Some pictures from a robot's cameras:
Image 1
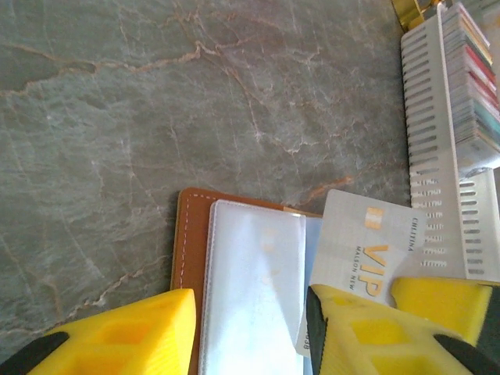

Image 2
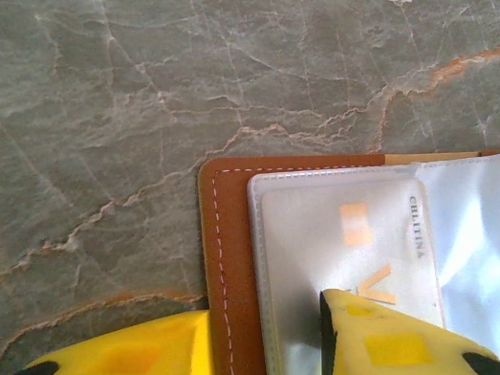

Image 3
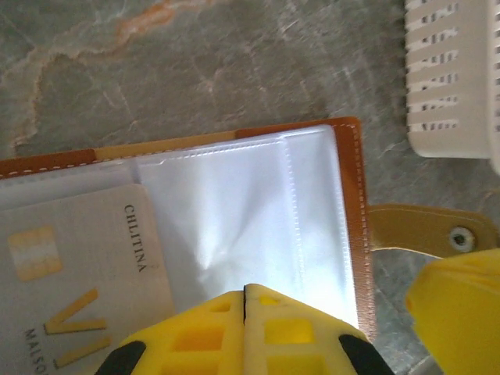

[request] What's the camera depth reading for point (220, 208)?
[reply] approx. 95 mm
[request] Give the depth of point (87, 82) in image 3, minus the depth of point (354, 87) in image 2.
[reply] -30 mm
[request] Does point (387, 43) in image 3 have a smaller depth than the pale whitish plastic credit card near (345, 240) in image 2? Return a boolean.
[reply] false
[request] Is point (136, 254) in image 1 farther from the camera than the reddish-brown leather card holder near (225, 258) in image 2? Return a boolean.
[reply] true
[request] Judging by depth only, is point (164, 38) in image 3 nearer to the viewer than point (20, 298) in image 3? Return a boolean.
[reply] false
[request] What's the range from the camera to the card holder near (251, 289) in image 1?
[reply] approx. 137 mm
